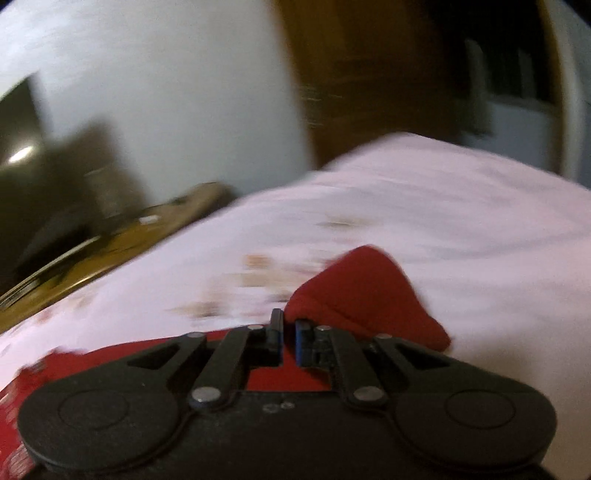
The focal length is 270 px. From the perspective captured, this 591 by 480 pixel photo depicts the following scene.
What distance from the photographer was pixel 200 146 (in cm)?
109.8

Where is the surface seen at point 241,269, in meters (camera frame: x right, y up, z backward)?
(-0.065, -0.027, -0.379)

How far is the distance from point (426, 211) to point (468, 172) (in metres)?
0.13

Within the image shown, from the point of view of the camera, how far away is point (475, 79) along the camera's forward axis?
1.79m

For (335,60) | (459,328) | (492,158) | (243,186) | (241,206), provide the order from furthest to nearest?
(243,186) → (335,60) → (241,206) → (492,158) → (459,328)

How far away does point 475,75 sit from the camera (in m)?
1.78

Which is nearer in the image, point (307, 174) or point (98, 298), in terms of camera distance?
point (98, 298)

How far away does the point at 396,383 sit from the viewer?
6.4 centimetres

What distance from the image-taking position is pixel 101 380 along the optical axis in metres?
0.05

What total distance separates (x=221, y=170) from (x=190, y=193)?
0.18m

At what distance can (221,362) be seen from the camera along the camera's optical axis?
7.1 centimetres

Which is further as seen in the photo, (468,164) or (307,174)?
(307,174)

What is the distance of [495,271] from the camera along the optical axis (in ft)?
0.74

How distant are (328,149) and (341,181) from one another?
27.72 inches

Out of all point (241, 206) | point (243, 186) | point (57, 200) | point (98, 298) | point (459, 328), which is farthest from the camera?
point (243, 186)

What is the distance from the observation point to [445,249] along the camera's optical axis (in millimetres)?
284

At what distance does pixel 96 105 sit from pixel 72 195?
1.423ft

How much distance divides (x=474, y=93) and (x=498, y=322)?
9.129ft

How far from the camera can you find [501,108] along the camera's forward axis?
1836 millimetres

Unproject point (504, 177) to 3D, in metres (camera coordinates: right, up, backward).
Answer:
(0.335, 0.113, -0.320)

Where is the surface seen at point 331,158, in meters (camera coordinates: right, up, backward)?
(0.191, 0.410, -1.181)

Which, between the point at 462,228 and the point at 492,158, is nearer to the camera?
the point at 462,228

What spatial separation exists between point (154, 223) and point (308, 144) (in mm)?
714
